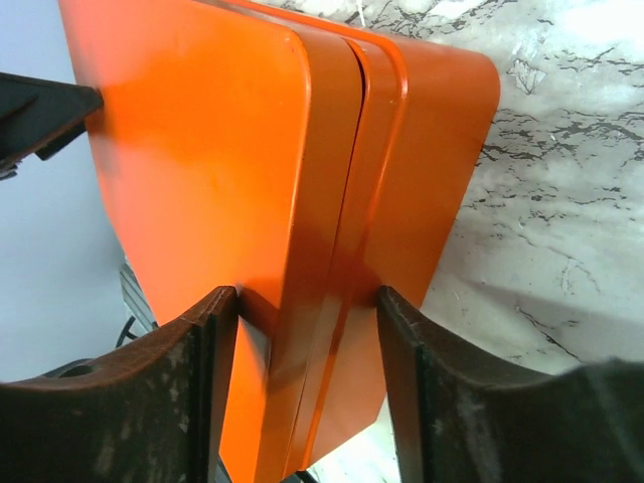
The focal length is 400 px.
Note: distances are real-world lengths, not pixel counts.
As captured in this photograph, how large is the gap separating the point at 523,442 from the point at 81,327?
0.80 metres

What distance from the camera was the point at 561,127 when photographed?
0.391 ft

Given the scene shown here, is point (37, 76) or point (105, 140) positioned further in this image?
point (37, 76)

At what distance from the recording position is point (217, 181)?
5.40 inches

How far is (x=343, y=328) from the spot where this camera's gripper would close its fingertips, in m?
0.02

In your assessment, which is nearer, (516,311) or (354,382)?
(516,311)

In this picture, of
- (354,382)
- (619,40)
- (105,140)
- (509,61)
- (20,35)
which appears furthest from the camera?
(20,35)

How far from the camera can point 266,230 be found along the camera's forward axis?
11.5 centimetres

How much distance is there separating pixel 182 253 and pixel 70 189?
546 mm

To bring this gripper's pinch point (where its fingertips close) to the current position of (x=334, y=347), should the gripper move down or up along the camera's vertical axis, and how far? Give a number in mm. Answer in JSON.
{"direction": "down", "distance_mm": 19}

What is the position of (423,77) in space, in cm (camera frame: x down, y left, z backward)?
(-4.5, -2.6, -10.6)

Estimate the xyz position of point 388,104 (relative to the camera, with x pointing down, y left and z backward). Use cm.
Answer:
(-3.6, -1.6, -10.1)

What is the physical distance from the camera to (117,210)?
0.32m

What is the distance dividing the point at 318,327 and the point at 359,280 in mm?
21

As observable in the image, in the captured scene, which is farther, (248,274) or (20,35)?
(20,35)

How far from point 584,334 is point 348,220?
8.6 centimetres

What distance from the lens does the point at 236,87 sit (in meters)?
0.11

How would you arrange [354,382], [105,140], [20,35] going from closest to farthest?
[354,382], [105,140], [20,35]

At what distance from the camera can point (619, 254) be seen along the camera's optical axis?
0.374 feet

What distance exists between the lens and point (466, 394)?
0.187 ft

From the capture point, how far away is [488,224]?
144 mm

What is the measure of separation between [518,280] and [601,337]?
30 mm

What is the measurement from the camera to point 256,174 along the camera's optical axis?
0.371 feet

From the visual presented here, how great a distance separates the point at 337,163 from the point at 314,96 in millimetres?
19

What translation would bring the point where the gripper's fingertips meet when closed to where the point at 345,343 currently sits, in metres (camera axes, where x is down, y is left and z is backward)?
(0.018, -0.014, 0.000)

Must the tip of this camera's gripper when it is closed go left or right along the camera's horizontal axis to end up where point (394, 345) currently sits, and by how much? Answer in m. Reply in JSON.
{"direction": "right", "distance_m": 0.026}

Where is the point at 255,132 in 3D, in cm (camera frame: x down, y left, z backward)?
(-3.1, 1.9, -10.9)
